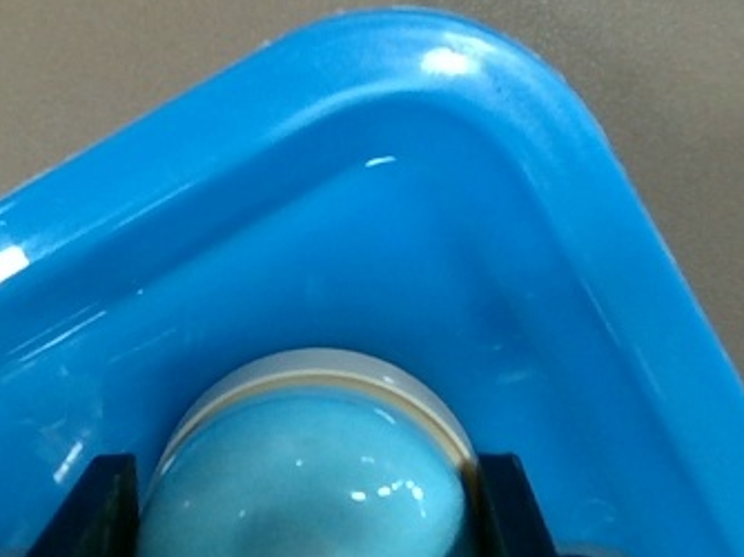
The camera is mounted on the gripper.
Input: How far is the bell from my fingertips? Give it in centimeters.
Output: ~3.9 cm
